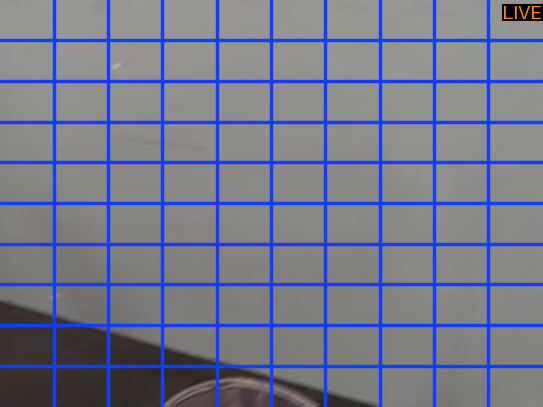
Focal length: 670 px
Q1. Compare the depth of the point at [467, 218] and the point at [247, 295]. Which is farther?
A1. the point at [247, 295]

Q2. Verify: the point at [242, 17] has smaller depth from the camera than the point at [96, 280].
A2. Yes

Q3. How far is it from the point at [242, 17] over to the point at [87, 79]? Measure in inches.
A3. My estimate is 8 in.

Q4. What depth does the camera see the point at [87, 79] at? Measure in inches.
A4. Maybe 31 in.

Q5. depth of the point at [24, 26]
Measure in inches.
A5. Looks like 30 in.

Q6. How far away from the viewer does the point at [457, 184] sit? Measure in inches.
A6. Estimated at 27 in.

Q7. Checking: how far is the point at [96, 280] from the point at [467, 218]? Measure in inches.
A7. approx 20 in

